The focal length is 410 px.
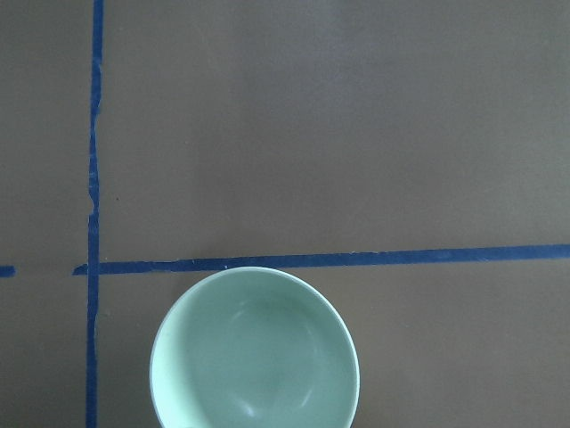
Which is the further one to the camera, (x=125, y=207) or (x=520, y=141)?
(x=125, y=207)

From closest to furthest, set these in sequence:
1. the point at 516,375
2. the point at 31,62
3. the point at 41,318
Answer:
1. the point at 516,375
2. the point at 41,318
3. the point at 31,62

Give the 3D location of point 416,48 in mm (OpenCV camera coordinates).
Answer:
(103, -130, 327)

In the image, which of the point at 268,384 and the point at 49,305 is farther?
the point at 49,305

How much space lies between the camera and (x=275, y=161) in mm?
333

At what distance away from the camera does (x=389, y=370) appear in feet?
1.01

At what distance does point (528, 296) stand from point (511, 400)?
2.98 inches

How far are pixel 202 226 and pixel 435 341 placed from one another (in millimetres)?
200

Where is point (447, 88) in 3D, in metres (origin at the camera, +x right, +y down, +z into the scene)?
(0.126, -0.097, 0.321)

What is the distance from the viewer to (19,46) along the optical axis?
0.37 m

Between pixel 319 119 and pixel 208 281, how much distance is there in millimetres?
155

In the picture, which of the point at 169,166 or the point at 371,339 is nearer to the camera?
the point at 371,339

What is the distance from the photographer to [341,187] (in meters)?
0.32

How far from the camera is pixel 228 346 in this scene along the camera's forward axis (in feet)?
1.03

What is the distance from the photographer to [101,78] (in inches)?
14.13

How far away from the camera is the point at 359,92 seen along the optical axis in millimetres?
329

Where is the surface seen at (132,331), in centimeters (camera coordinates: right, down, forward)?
(-12.5, 9.6, 33.4)

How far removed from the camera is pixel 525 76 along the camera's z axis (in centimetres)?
31.5

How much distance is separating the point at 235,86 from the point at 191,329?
0.646ft

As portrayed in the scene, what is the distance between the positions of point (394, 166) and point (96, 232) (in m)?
0.25

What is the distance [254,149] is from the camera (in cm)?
33.6

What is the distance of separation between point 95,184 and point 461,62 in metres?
0.31

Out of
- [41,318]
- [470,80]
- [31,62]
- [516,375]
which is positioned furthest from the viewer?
[31,62]
